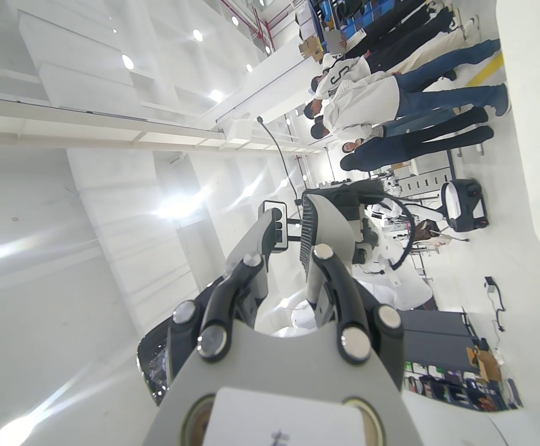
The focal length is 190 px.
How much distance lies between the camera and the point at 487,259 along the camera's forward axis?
8.551ft

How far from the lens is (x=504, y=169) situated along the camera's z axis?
1.775 m

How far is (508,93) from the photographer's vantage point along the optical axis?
1454mm

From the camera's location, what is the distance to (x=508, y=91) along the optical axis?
1.455 meters

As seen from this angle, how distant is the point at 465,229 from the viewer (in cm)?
246.2

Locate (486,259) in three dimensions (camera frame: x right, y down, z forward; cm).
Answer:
(276.9, 69.7, 260.1)

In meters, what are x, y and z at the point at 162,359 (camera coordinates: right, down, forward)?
(-0.298, 0.364, 0.454)

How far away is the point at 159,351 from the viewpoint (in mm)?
465

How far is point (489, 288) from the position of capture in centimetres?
264.0

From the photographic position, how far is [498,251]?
2.243 m

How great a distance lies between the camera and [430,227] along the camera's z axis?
365.5 cm

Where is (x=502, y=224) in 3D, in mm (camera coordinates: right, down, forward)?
(2333, 171, 2027)
